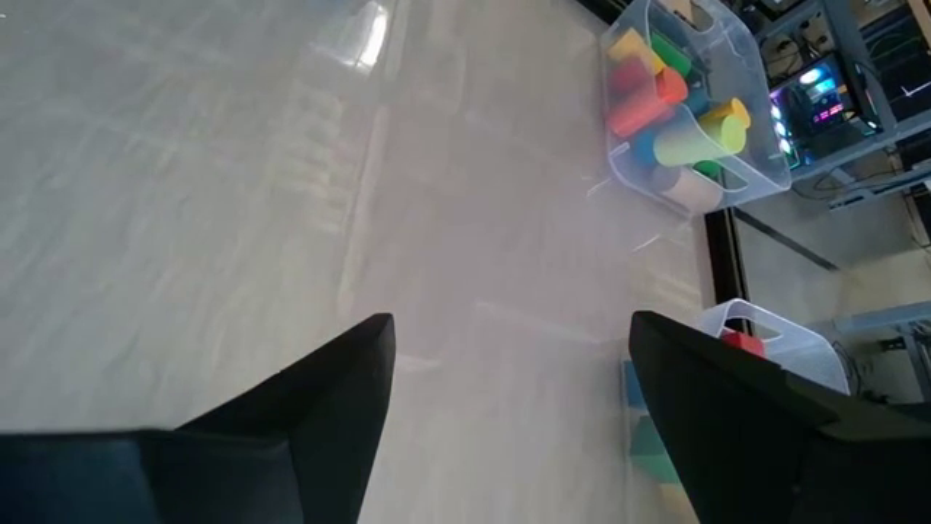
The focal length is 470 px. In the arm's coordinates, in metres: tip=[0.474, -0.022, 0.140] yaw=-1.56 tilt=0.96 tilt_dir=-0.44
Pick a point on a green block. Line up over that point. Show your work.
Green block: pixel (650, 459)
Going straight down, the gripper lands at: (325, 419)
Gap right in the picture ≈ 0.204 m
Gap up in the picture ≈ -0.009 m
Picture right, in the arm's axes = (cos(yaw), sin(yaw)) = (cos(-1.56), sin(-1.56)) = (0.011, -1.000)
Picture up, in the arm's axes = (-sin(yaw), cos(yaw)) = (1.000, 0.011)
Move = gap right × picture right + gap up × picture up = 0.204 × (0.011, -1.000) + (-0.009) × (1.000, 0.011) = (-0.007, -0.204) m
New position = tip + move = (0.474, -0.022) + (-0.007, -0.204) = (0.467, -0.226) m
Distance to move = √((-0.007)² + (-0.204)²) = 0.204 m
Lined up before moving (within 0.02 m)? 0.204 ≥ 0.02, so no
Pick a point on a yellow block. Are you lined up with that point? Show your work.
Yellow block: pixel (629, 45)
Going straight down, the gripper lands at: (325, 419)
Gap right in the picture ≈ 0.211 m
Gap up in the picture ≈ 0.329 m
Picture right, in the arm's axes = (cos(yaw), sin(yaw)) = (cos(-1.56), sin(-1.56)) = (0.011, -1.000)
Picture up, in the arm's axes = (-sin(yaw), cos(yaw)) = (1.000, 0.011)
Move = gap right × picture right + gap up × picture up = 0.211 × (0.011, -1.000) + 0.329 × (1.000, 0.011) = (0.331, -0.207) m
New position = tip + move = (0.474, -0.022) + (0.331, -0.207) = (0.805, -0.229) m
Distance to move = √(0.331² + (-0.207)²) = 0.390 m
Lined up (within 0.02 m)? 0.390 ≥ 0.02, so no
